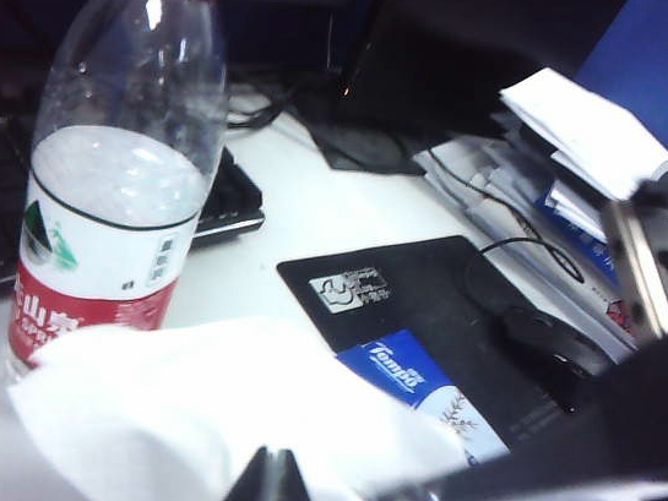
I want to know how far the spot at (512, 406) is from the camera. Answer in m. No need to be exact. Approximately 0.40 meters.
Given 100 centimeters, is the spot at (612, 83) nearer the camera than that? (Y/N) Y.
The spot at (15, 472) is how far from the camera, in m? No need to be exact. Approximately 0.24 meters.
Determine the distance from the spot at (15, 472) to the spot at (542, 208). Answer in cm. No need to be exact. Approximately 49 centimeters.
